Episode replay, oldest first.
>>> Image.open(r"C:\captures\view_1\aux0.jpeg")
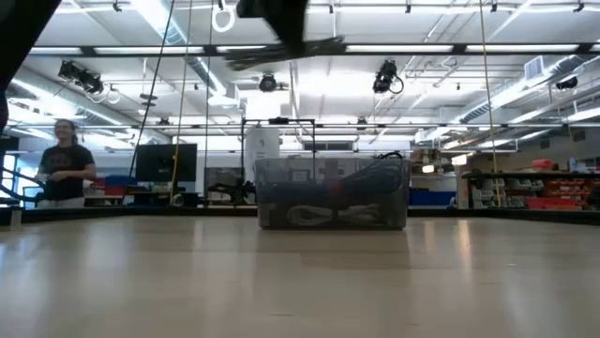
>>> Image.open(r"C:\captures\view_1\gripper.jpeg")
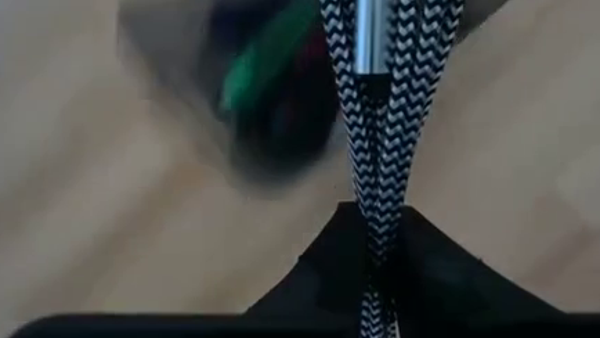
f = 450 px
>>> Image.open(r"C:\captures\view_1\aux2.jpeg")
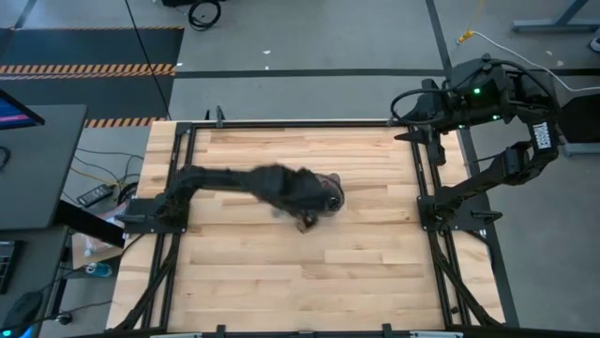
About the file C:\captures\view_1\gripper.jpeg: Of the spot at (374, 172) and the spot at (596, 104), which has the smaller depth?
spot at (374, 172)
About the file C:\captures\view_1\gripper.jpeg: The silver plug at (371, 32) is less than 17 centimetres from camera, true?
yes
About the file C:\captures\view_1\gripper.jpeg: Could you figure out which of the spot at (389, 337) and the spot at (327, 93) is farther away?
spot at (327, 93)
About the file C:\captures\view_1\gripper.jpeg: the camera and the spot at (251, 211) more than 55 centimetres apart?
no
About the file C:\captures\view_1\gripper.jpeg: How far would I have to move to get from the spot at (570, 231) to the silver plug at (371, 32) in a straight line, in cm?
26.6
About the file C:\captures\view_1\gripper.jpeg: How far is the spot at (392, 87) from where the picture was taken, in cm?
7.8
